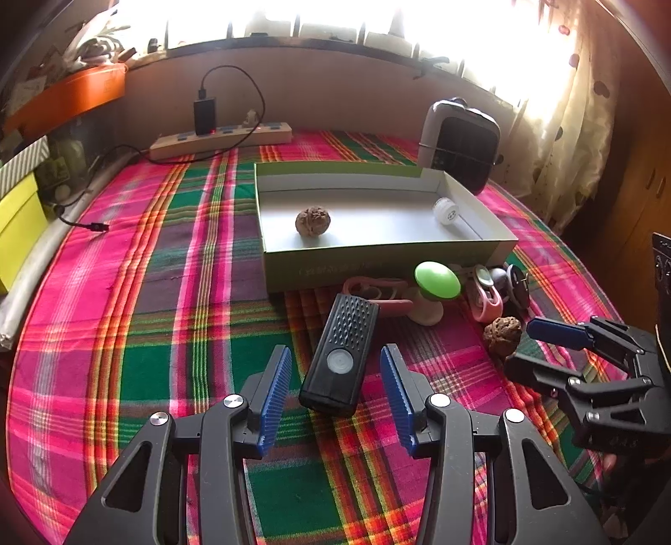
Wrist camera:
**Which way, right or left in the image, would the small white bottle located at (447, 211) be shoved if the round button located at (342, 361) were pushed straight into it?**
right

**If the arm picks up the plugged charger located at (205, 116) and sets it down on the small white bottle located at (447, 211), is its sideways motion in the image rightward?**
yes

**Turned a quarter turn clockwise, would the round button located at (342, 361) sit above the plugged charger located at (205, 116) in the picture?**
no

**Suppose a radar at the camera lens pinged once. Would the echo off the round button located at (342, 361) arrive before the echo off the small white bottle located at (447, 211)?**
yes

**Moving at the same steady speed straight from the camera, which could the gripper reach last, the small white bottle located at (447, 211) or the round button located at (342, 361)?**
the small white bottle

